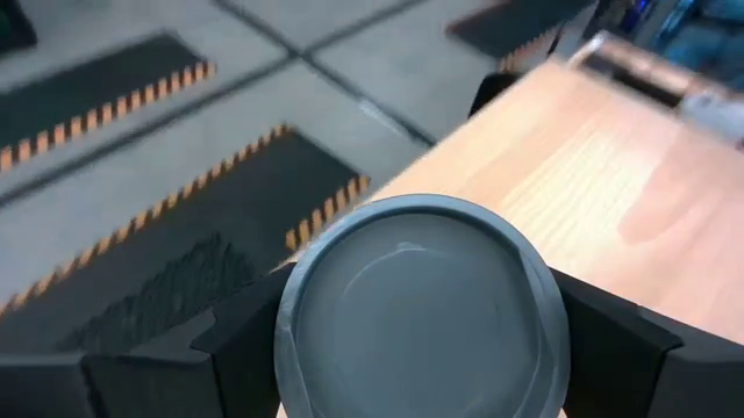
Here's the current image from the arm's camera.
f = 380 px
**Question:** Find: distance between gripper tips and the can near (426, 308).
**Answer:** approximately 2.3 cm

